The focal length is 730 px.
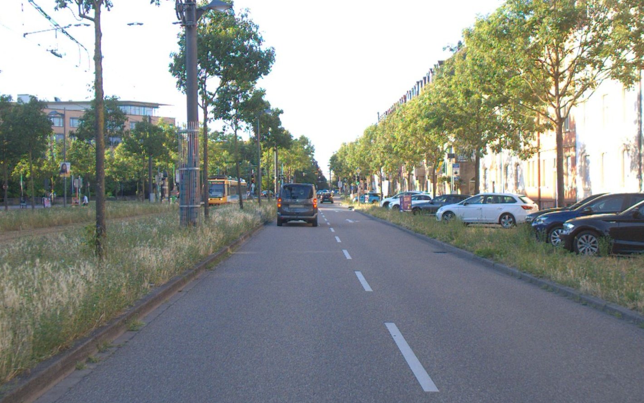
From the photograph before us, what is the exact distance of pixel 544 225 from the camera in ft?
62.2

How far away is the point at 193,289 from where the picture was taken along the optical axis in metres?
11.5

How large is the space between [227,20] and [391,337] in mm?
18137

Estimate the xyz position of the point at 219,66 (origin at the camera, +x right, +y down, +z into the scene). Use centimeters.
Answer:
(-365, -460, 2608)

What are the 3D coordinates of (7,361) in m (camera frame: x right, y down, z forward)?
(-2.31, 1.12, 5.39)

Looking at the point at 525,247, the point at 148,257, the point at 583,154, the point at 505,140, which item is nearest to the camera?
the point at 148,257

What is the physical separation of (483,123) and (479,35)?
45.1 feet

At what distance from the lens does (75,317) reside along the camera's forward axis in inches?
263

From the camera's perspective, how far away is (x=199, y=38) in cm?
2372

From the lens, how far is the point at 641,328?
8617 millimetres

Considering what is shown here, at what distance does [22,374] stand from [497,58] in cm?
2101

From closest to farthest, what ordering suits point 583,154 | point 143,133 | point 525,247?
1. point 525,247
2. point 583,154
3. point 143,133

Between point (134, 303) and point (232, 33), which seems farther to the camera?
point (232, 33)

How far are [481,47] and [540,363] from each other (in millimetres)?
19953

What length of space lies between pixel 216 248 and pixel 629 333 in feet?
34.7

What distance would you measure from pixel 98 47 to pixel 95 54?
12 centimetres

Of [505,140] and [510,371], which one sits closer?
[510,371]

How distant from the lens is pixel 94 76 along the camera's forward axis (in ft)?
38.8

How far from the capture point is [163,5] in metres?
13.5

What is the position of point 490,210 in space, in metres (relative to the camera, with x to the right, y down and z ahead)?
(7.14, 0.34, 31.28)

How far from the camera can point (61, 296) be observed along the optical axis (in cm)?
709

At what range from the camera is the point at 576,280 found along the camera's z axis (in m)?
11.7

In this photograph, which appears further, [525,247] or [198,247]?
[525,247]
